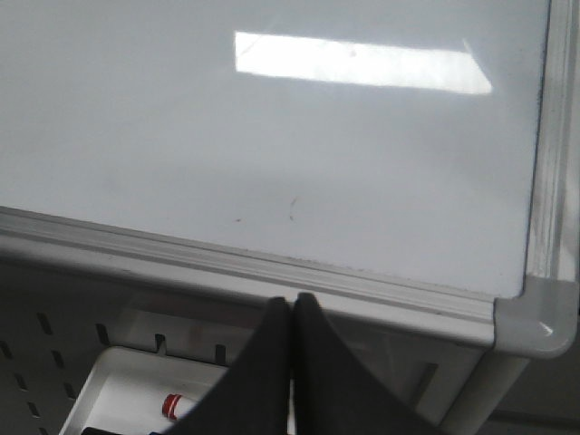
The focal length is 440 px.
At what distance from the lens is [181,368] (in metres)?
0.319

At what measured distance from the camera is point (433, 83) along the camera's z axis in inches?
7.85

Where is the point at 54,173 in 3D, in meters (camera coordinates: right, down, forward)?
(-0.104, -0.015, 0.195)

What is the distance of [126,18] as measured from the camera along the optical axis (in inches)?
8.11

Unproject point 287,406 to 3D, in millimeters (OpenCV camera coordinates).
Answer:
(-1, 31, 69)

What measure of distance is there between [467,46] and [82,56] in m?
0.174

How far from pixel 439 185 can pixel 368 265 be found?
47 millimetres

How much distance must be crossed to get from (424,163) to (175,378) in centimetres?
23.5

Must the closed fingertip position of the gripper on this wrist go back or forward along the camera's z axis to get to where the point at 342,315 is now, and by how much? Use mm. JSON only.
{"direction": "forward", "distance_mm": 59}

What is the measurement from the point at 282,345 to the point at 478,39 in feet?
0.576

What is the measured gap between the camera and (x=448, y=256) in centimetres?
18.5

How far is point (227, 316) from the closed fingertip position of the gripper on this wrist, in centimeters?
12.2

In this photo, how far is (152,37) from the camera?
20.5cm

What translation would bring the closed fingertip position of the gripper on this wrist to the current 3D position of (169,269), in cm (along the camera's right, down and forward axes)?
(-5.1, -0.7, 6.4)

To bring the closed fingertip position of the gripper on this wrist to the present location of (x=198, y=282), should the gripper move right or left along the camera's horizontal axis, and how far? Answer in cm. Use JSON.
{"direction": "left", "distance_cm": 3.9}

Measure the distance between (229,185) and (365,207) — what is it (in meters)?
0.060

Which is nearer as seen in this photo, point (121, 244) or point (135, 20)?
point (121, 244)

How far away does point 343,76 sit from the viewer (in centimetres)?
20.1

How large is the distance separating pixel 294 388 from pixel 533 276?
0.423 feet

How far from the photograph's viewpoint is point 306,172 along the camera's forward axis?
194 millimetres

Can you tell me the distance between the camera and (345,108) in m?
0.199

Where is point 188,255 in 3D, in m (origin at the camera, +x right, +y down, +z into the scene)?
(-0.043, 0.019, 0.184)

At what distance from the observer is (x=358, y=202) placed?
19.1 centimetres
